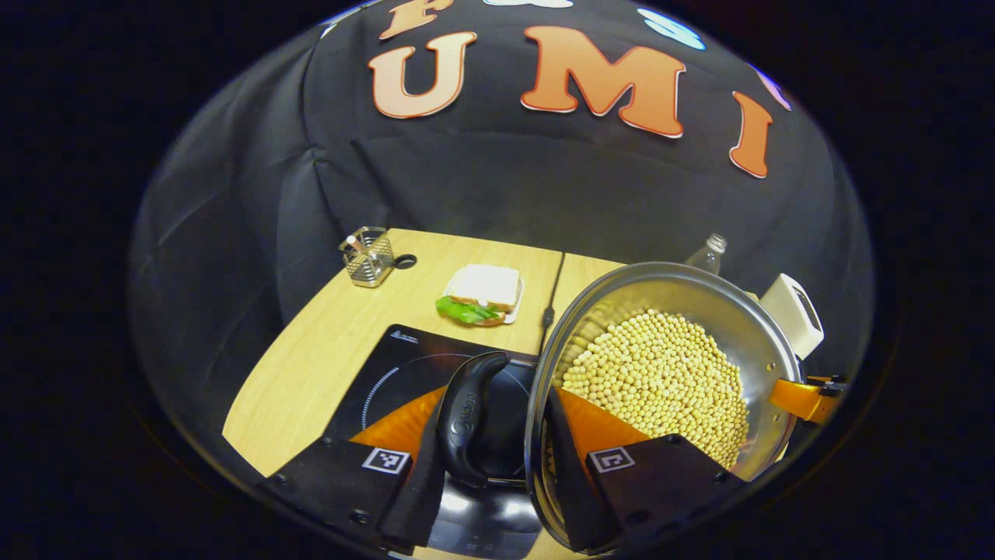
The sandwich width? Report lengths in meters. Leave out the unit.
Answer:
0.118
